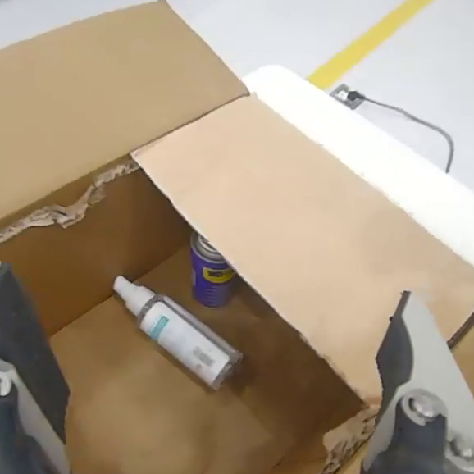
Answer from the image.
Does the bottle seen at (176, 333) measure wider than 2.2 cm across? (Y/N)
Y

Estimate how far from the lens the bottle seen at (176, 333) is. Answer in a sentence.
Looking through the camera, the bottle seen at (176, 333) is about 33.9 cm away.

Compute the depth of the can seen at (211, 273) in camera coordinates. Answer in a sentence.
Looking through the camera, the can seen at (211, 273) is about 32.5 cm away.

